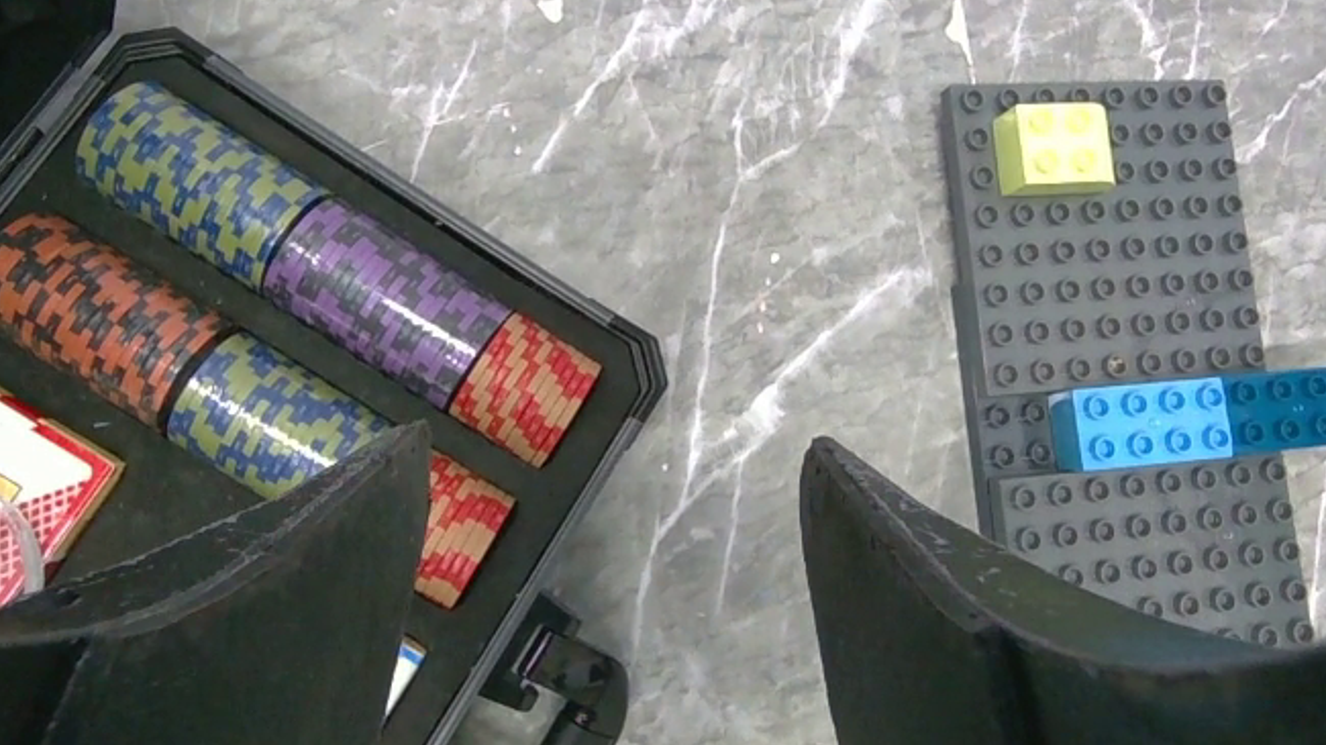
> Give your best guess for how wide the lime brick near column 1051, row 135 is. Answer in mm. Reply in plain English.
Something like 43 mm.
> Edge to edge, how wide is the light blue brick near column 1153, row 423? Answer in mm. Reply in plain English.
31 mm wide.
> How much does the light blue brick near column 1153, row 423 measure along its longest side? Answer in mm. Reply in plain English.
My estimate is 69 mm.
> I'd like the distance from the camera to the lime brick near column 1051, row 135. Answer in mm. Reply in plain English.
Looks like 339 mm.
